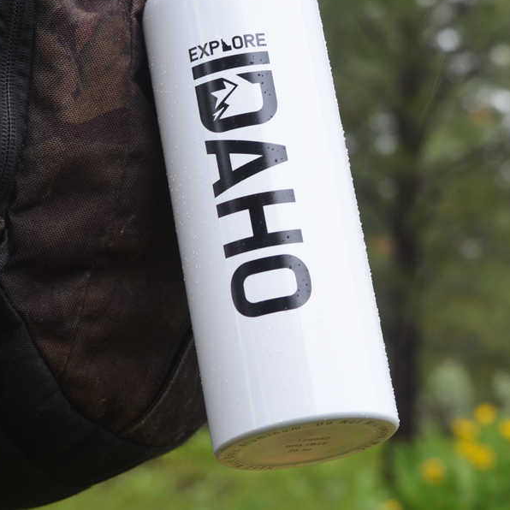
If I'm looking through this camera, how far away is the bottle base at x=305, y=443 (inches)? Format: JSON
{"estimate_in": 21.6}
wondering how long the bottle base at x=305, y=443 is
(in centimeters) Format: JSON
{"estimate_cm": 7.3}
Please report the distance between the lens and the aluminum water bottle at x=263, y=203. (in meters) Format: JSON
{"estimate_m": 0.542}
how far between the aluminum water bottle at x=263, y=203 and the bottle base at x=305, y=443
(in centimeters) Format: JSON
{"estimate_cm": 9.8}
